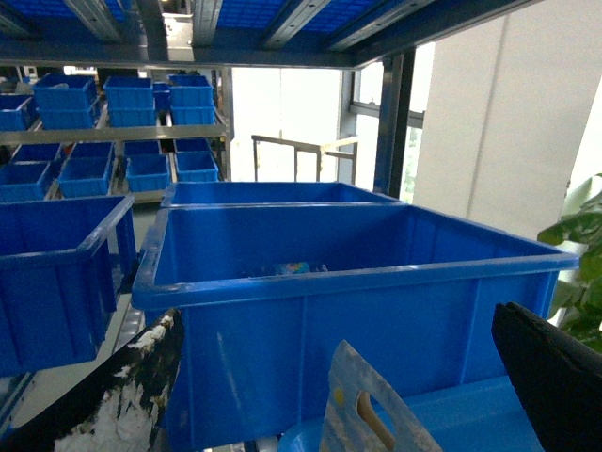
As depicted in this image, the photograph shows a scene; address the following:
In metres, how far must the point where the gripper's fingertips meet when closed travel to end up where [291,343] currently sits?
0.252

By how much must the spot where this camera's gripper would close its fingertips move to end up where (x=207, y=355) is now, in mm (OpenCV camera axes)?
(-96, 80, 216)

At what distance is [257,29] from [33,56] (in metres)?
0.410

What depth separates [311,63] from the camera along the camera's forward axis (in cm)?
83.9

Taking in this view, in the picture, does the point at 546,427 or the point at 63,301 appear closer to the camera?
the point at 546,427

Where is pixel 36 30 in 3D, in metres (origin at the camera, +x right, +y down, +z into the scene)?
(-0.481, -0.356, 0.655)

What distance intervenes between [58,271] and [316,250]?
401 millimetres

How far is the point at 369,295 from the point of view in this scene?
35.1 centimetres

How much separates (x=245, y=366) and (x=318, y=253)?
15.22 inches

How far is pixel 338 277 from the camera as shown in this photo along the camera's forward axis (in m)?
0.333

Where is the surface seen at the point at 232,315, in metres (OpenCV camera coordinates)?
(-0.065, 0.068, 0.313)

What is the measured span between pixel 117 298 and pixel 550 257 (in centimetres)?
69.3

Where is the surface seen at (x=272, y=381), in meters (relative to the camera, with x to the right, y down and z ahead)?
(-0.036, 0.136, 0.346)

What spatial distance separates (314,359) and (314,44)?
0.687 metres

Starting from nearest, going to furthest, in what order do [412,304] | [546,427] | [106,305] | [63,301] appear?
[546,427] → [412,304] → [63,301] → [106,305]

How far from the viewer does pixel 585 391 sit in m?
0.072

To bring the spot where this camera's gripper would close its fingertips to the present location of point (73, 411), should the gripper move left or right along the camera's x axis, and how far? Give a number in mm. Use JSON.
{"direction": "left", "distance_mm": 49}

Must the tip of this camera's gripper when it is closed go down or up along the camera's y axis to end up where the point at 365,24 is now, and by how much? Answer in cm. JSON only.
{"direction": "up", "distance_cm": 40.2}

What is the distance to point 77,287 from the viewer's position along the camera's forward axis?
50.2 cm

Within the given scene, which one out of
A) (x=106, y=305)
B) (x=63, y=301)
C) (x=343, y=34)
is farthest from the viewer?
(x=343, y=34)

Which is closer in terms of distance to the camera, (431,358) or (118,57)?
(431,358)

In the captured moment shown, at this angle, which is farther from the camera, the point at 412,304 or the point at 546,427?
the point at 412,304

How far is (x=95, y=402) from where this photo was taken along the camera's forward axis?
6.6cm

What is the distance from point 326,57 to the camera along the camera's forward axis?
0.833 metres

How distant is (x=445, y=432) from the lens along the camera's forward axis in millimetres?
386

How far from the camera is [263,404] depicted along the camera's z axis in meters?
0.351

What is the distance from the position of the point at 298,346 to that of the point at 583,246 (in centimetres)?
100.5
